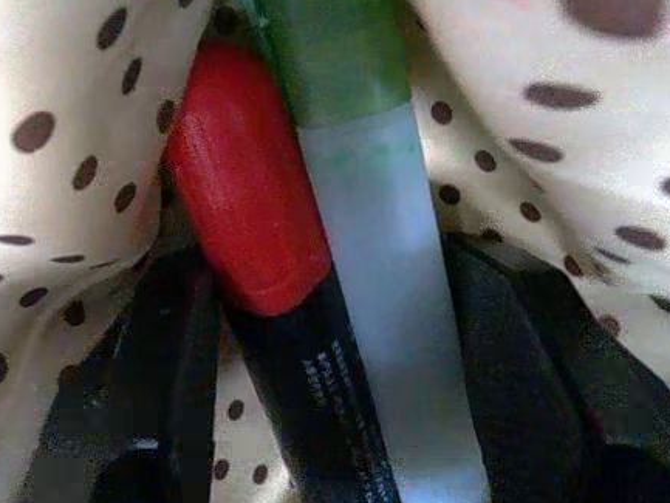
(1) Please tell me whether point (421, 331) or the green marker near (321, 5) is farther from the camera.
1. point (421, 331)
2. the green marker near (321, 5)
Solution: 1. point (421, 331)
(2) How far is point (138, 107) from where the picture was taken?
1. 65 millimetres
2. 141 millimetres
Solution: 1. 65 millimetres
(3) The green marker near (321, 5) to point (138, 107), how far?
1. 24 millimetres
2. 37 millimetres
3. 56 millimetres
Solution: 1. 24 millimetres
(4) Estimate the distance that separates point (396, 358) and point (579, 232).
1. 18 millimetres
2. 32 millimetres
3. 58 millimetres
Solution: 2. 32 millimetres
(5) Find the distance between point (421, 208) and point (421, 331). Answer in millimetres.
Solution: 19 millimetres
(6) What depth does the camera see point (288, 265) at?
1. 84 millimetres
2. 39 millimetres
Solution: 1. 84 millimetres
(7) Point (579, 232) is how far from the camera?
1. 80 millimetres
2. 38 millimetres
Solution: 1. 80 millimetres
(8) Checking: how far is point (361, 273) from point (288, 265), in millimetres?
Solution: 11 millimetres
